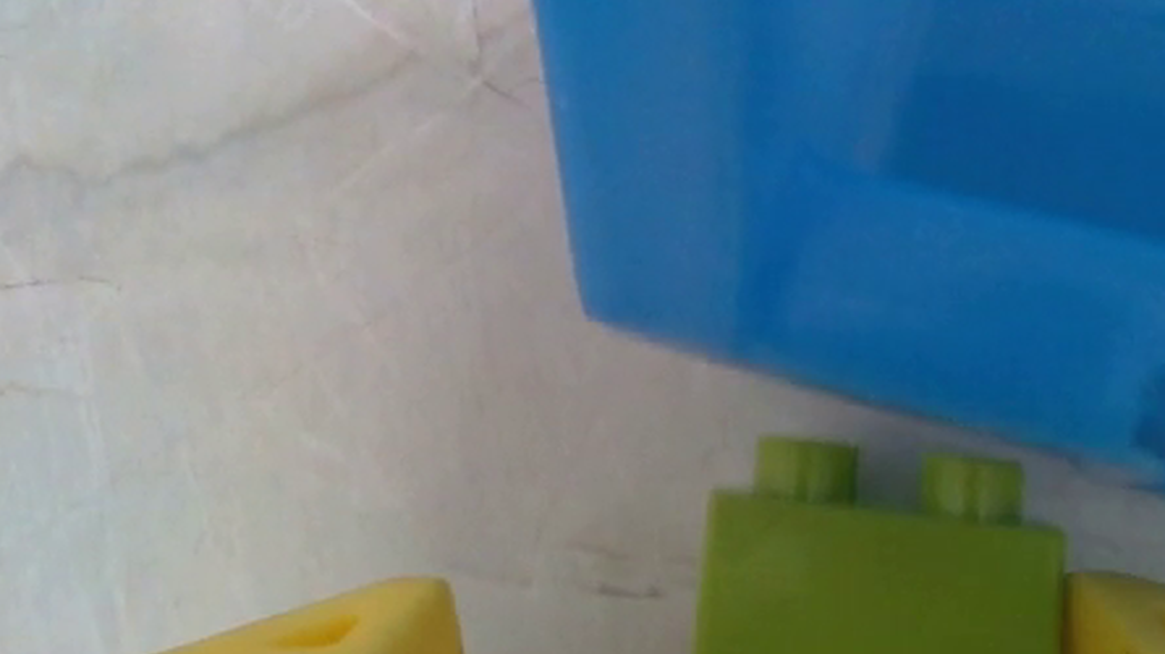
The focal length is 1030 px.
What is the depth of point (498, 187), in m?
0.135
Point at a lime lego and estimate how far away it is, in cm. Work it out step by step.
Position in the image: (873, 618)
Edge pixels: (703, 572), (1062, 615)
Size in the image = √((1062 − 703)² + (615 − 572)²) = 362 px
Actual size ≈ 3.1 cm
Distance = focal length × actual size / size in the image = 1030 × 3.1 / 362 = 8.8 cm
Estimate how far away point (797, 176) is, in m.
0.069
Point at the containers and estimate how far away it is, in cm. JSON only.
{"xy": [1011, 3], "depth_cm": 12.7}
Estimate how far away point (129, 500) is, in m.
0.134
